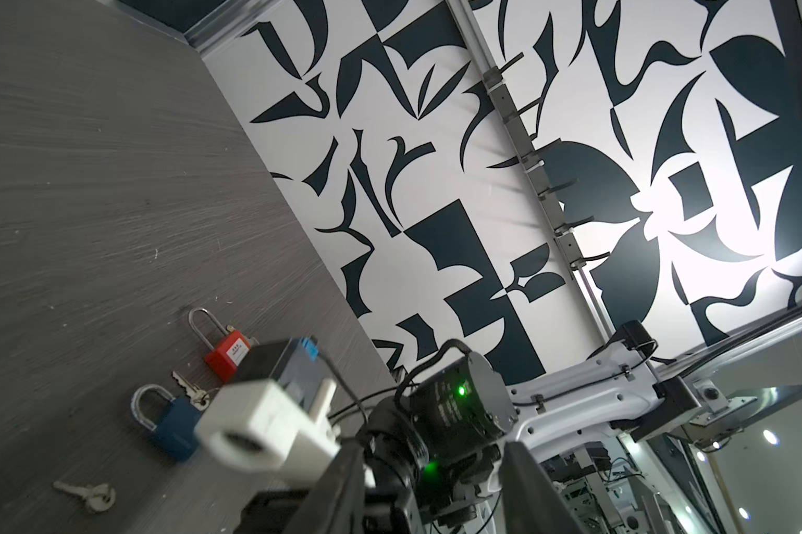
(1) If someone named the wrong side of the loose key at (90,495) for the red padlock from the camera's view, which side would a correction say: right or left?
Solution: Right.
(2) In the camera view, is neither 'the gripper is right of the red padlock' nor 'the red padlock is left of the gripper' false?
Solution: Yes.
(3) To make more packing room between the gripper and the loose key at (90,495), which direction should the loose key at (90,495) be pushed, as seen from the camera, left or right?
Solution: Left.
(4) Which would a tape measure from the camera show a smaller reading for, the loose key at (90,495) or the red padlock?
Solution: The loose key.
